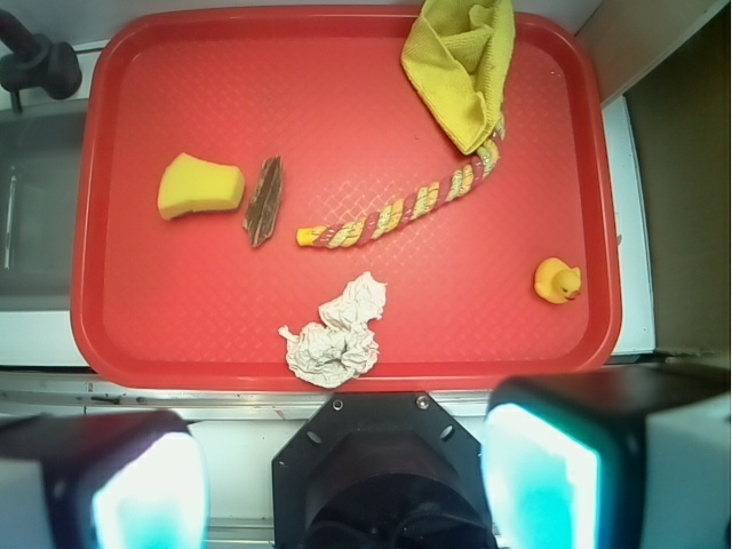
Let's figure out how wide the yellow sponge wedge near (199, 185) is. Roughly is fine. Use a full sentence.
In reality, the yellow sponge wedge near (199, 185) is 0.04 m wide.
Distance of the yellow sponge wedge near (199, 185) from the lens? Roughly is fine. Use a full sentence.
Relative to the camera, the yellow sponge wedge near (199, 185) sits at a depth of 0.27 m.
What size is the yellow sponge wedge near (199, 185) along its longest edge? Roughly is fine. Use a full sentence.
The object referred to as the yellow sponge wedge near (199, 185) is roughly 0.06 m long.
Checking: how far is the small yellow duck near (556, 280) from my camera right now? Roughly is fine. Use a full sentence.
The range from the camera to the small yellow duck near (556, 280) is 0.28 m.
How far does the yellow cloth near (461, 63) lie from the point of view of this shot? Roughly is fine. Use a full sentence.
The estimated depth of the yellow cloth near (461, 63) from the camera is 0.30 m.
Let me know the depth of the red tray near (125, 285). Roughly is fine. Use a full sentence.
From the viewpoint of this photo, the red tray near (125, 285) is 0.29 m away.
